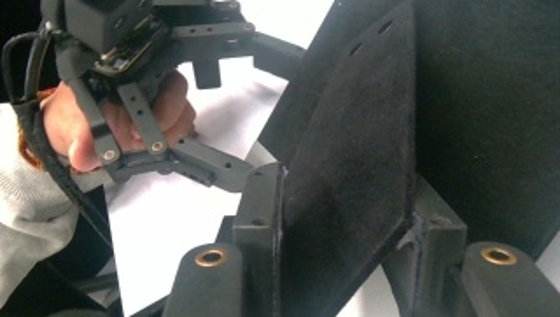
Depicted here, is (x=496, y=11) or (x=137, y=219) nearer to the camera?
(x=496, y=11)

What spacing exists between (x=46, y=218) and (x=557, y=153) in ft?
1.042

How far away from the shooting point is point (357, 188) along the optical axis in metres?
0.088

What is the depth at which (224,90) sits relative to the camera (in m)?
0.323

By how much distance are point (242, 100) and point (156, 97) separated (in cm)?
7.4

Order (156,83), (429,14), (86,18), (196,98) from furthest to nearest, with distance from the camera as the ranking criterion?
1. (196,98)
2. (156,83)
3. (86,18)
4. (429,14)

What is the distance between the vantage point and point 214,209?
0.777 ft

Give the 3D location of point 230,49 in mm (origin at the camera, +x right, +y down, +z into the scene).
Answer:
(-30, -66, 234)

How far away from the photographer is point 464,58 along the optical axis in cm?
12.6

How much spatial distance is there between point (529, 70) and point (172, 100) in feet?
0.649

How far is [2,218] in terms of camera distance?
0.891 feet

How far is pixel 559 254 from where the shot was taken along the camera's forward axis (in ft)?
0.366

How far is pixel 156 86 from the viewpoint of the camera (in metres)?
0.224

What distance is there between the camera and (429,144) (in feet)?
0.408

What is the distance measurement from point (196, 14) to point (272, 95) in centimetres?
7.1

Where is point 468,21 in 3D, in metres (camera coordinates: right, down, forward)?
(0.067, -0.049, 0.134)

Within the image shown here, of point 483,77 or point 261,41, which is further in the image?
point 261,41
